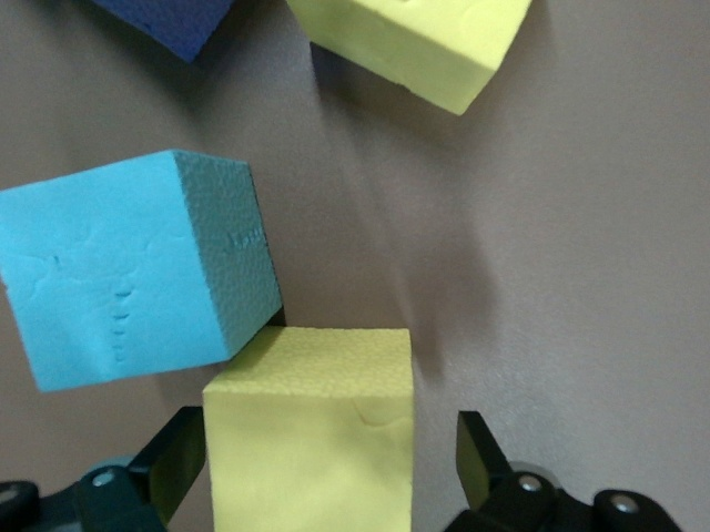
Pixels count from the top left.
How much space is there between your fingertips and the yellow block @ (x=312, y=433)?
Roughly 1.9 inches.
